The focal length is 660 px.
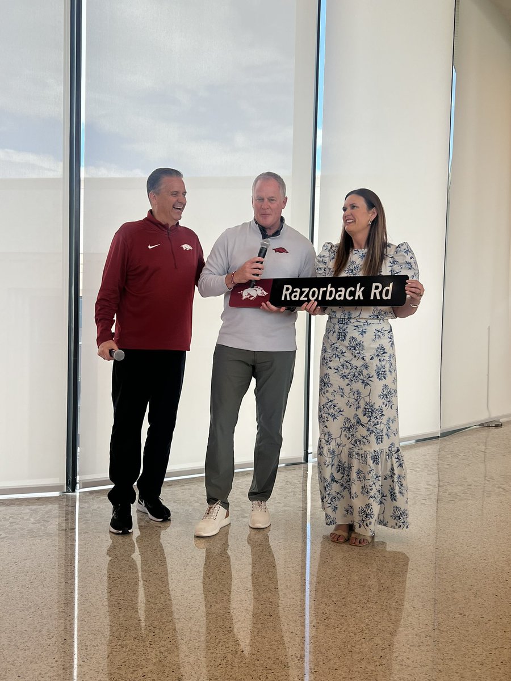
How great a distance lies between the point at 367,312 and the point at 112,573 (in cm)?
135

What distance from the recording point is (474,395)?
5.36 m

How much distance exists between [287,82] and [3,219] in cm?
185

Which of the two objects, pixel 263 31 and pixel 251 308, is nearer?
pixel 251 308

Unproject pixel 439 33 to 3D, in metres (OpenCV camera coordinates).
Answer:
(1.32, -2.20, 4.69)

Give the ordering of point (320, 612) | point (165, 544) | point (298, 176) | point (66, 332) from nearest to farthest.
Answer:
point (320, 612) < point (165, 544) < point (66, 332) < point (298, 176)

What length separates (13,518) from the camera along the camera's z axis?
291 centimetres

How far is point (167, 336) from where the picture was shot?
272cm

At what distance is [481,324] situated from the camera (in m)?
5.39

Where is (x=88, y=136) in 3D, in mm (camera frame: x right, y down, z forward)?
(-834, -1019, 3270)

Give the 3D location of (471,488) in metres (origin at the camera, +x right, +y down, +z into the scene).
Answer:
(1.17, 0.80, 3.55)

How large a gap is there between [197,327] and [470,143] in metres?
2.84

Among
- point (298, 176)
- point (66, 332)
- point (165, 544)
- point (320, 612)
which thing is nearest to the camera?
point (320, 612)

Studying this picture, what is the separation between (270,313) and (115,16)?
1.79m

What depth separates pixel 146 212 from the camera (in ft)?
11.2

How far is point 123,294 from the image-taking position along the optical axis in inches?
108

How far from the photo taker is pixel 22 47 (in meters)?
3.10

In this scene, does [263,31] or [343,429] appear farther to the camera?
[263,31]

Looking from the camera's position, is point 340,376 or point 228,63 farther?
point 228,63

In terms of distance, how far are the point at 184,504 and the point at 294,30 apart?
2.80m

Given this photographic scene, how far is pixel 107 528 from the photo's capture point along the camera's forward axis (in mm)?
2781

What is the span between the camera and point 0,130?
3.10m

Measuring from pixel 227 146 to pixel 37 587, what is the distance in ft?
8.21
